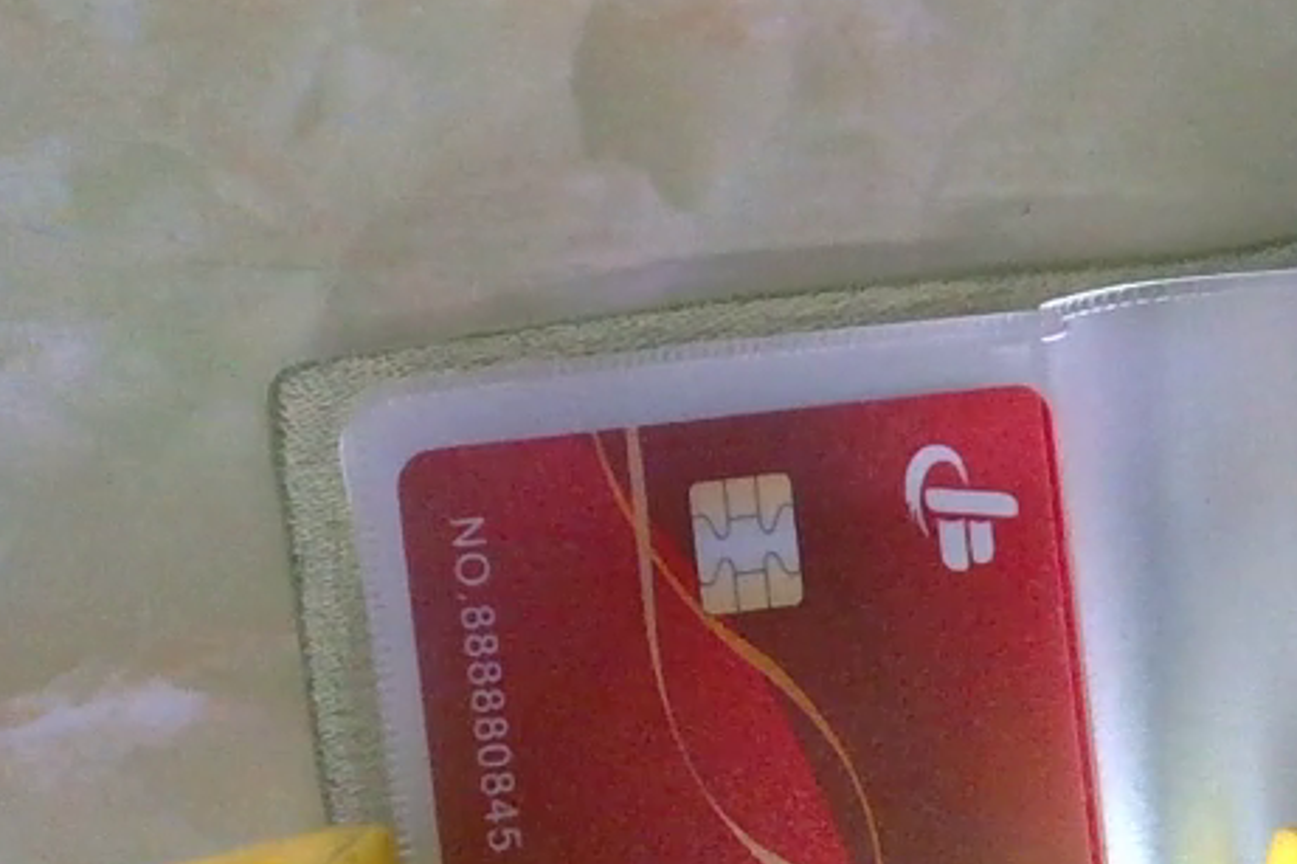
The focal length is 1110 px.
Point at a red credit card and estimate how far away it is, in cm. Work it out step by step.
Position in the image: (755, 704)
Endpoints: (440, 834), (1083, 763)
Span in pixels = sqrt((1083 - 440)^2 + (834 - 763)^2) = 647 px
True span ≈ 5.7 cm
Depth = focal length * true span / span in pixels = 1110 * 5.7 / 647 = 9.8 cm
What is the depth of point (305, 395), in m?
0.100
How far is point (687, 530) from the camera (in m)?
0.096
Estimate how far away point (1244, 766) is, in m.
0.102
